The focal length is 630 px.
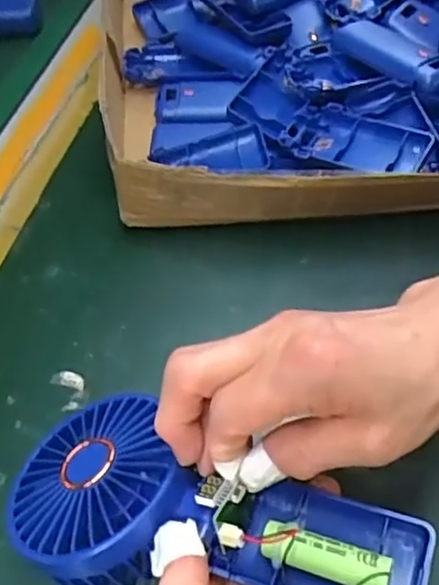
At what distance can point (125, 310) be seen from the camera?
15.10 inches

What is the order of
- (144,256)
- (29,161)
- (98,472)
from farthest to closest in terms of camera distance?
1. (29,161)
2. (144,256)
3. (98,472)

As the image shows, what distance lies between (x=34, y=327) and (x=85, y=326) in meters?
0.032

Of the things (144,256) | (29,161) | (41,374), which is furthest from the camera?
(29,161)

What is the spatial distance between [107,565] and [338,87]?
1.123 feet

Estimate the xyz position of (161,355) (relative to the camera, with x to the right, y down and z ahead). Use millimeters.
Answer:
(-35, 37, 370)

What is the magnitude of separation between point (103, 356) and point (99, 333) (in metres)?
0.015

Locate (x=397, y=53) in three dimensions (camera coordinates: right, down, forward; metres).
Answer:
(0.128, -0.171, 0.451)

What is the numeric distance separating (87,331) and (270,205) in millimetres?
138

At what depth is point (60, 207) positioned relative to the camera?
436 millimetres

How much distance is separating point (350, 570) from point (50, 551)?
118 millimetres

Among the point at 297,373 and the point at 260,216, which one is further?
the point at 260,216

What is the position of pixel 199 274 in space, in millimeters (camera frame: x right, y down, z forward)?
(-13, -11, 400)

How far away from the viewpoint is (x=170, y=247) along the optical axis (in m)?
0.413

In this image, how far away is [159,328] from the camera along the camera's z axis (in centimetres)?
37.7

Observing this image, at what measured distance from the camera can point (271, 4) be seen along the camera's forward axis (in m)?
0.510

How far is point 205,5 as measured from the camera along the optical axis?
0.537 m

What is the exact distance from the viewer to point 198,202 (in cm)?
39.2

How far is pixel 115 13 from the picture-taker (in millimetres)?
539

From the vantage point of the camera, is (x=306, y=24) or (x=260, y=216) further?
(x=306, y=24)

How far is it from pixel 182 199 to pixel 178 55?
0.623 ft

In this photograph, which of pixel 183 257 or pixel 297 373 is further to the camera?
pixel 183 257

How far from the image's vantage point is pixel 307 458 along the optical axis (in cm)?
23.9
